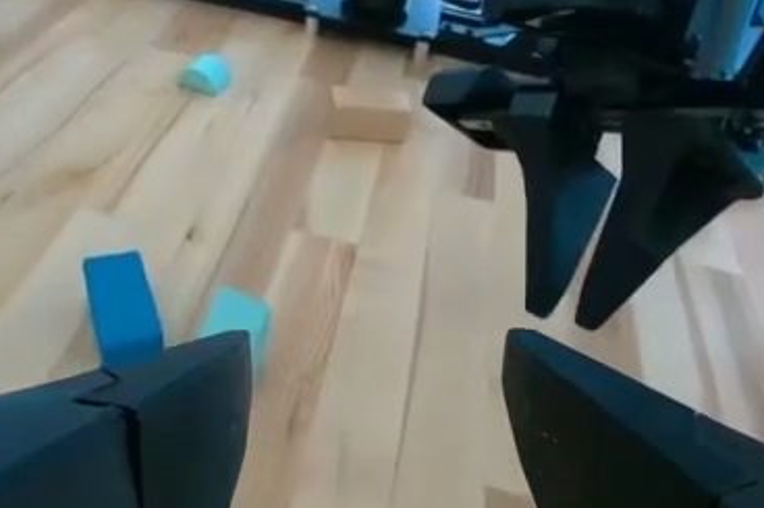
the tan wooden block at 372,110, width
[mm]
It's about 41 mm across.
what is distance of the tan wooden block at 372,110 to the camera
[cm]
Approximately 51 cm.
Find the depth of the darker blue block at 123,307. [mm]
The darker blue block at 123,307 sits about 331 mm away.
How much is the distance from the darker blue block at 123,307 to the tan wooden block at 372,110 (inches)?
Estimated: 10 in.
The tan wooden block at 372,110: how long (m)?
I'd put the tan wooden block at 372,110 at 0.06 m.
